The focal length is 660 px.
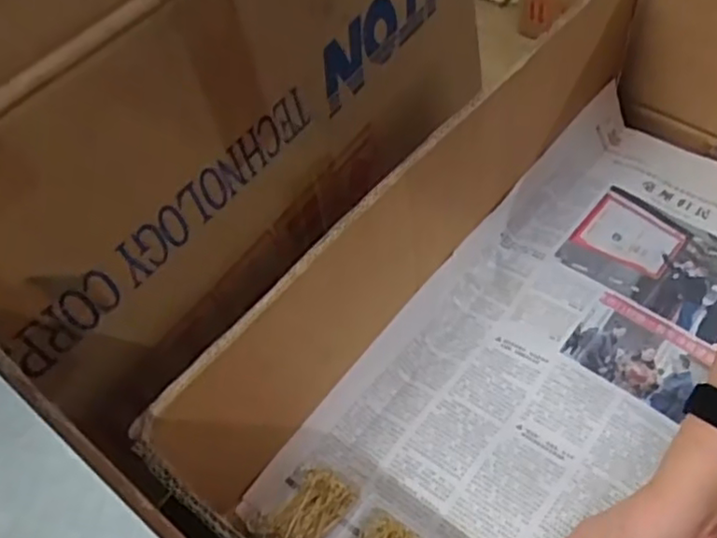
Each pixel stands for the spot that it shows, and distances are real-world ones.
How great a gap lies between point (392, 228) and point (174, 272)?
0.162 metres

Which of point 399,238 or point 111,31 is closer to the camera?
point 111,31

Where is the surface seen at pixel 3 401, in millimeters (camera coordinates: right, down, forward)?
(-157, 62, 316)

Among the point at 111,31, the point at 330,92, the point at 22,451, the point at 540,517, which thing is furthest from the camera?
the point at 330,92

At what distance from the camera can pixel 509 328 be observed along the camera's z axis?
588 millimetres

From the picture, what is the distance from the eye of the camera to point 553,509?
469mm

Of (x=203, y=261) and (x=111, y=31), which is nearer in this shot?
(x=111, y=31)

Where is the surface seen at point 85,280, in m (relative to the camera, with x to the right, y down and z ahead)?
(-0.168, 0.011, 0.449)

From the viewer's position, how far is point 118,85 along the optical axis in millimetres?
434

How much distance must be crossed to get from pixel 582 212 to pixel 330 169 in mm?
254

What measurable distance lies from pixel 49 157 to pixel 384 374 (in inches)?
11.46

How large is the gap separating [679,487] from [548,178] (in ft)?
1.236

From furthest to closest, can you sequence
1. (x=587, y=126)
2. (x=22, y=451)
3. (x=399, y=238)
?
(x=587, y=126)
(x=399, y=238)
(x=22, y=451)

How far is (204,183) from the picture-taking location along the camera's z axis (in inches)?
19.78

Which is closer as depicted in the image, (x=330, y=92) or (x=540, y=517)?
(x=540, y=517)

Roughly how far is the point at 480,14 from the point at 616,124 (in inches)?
53.84

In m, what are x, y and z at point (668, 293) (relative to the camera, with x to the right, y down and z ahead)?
(0.288, 0.022, 0.576)

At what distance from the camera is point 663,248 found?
61.6cm

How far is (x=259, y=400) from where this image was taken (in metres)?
0.460

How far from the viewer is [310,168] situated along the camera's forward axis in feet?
1.950

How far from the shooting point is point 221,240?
531mm

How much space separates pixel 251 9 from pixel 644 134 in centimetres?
45.8

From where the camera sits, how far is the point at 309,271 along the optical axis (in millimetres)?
434
